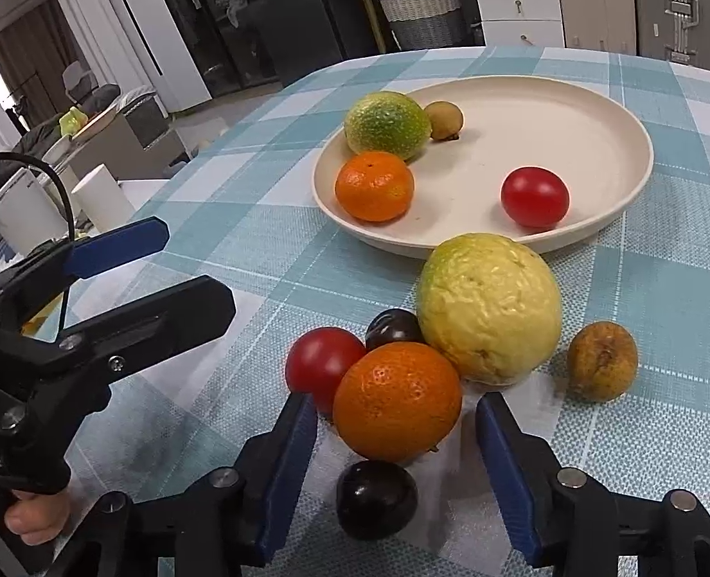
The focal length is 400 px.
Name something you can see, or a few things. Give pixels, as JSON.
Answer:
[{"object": "plate", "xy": [620, 196]}]

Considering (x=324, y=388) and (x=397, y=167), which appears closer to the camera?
(x=324, y=388)

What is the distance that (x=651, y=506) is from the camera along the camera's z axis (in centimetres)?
5.7

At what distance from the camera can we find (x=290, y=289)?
210 mm

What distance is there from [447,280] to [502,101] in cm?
22.2

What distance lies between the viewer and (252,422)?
160mm

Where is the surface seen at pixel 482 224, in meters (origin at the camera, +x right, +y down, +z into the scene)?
(0.064, -0.033, 0.189)

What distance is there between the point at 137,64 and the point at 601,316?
3903 mm

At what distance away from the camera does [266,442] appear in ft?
0.304

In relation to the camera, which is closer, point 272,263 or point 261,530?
point 261,530

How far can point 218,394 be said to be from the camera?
0.177 meters

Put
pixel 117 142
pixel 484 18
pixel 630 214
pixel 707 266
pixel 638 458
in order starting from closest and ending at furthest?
pixel 638 458, pixel 707 266, pixel 630 214, pixel 117 142, pixel 484 18

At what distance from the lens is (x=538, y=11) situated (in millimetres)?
1266

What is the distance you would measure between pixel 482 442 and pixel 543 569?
48mm

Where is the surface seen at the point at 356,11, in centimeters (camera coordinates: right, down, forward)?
(-3.0, -151.3, 177.3)

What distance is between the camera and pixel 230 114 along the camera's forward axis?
251.8 cm

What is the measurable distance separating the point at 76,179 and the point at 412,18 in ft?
5.154

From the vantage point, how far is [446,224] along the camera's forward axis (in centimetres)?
19.8
